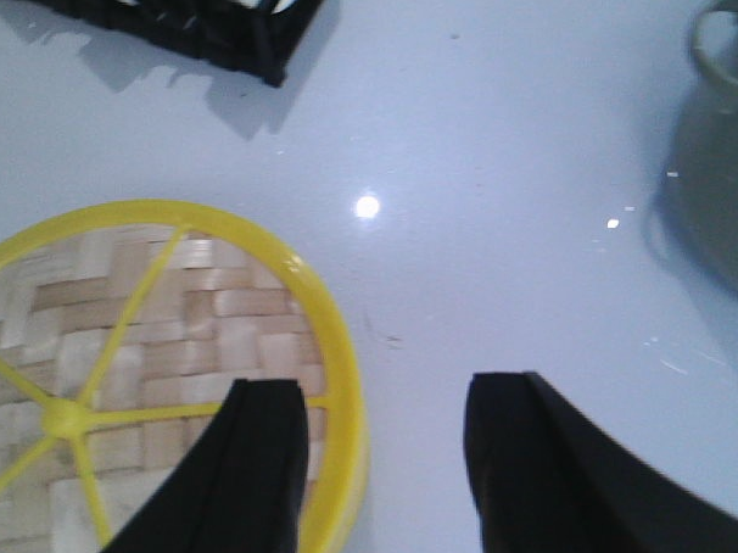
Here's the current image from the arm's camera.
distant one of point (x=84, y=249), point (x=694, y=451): Point (x=694, y=451).
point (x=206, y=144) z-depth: 0.47 meters.
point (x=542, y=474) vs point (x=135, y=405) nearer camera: Point (x=542, y=474).
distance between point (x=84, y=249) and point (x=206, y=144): 0.21 meters.
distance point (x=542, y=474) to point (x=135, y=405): 0.20 meters.
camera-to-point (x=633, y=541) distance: 0.07 meters.
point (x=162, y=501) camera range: 0.08 meters.
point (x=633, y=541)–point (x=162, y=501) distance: 0.06 meters.
